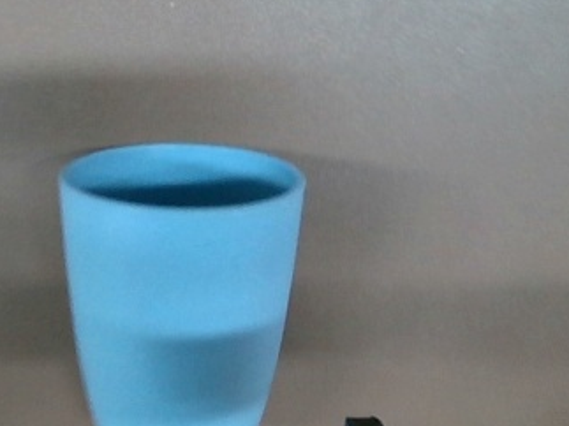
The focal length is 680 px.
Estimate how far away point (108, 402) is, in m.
0.233
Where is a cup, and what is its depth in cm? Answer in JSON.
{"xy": [180, 233], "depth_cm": 19.8}
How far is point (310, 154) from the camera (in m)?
0.243
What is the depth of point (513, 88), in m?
0.233
